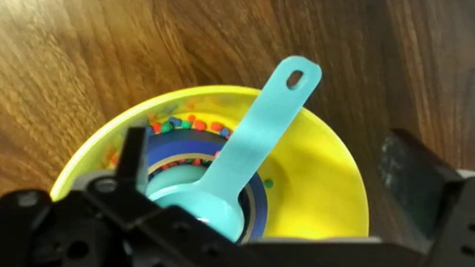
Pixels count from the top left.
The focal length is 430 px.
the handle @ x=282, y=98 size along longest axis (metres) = 0.085
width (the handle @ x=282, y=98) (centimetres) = 2.1
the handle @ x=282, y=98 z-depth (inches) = 8.1
